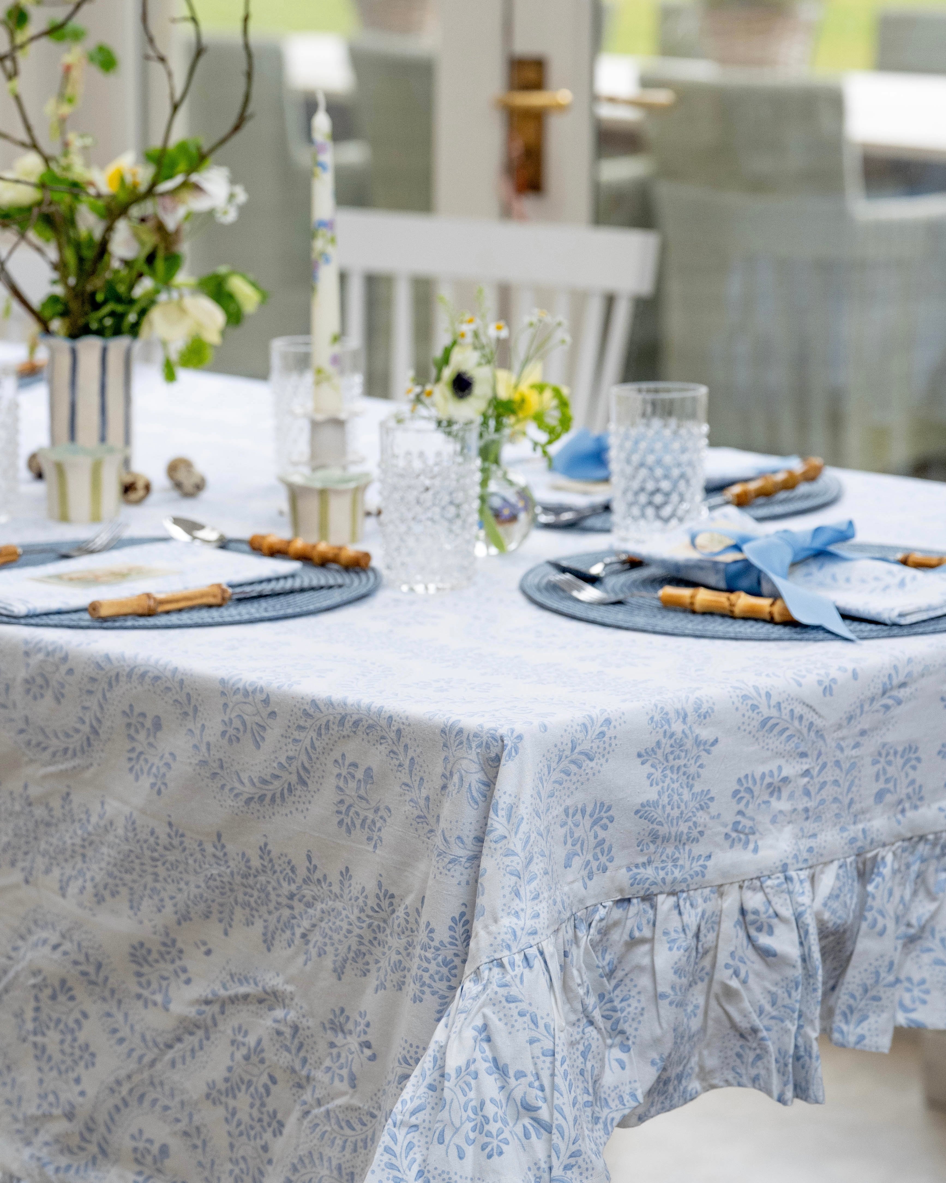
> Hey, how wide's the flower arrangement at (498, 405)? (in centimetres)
11.3 cm.
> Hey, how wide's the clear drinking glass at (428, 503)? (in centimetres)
6.9 cm.
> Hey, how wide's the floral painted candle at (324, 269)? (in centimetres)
1.8 cm.
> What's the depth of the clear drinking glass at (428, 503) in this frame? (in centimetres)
166.6 cm.
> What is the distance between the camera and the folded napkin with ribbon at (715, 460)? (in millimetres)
2099 mm.
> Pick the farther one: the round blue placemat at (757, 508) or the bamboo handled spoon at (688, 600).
The round blue placemat.
